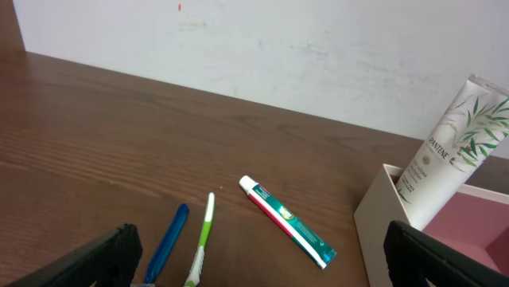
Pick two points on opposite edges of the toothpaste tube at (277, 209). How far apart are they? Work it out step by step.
Real span ≈ 14.5 cm
Edge pixels: (243, 176), (330, 261)
Span in the image = √((330 - 243)² + (261 - 176)²) = 122 px
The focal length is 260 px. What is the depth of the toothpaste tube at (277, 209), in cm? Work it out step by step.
Depth = focal length × real span / span in the image = 260 × 14.5 / 122 = 30.9 cm
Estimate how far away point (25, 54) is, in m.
0.578
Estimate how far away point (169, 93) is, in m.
0.558
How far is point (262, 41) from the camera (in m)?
0.540
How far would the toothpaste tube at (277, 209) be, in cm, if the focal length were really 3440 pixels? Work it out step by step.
Depth = focal length × real span / span in the image = 3440 × 14.5 / 122 = 408.9 cm
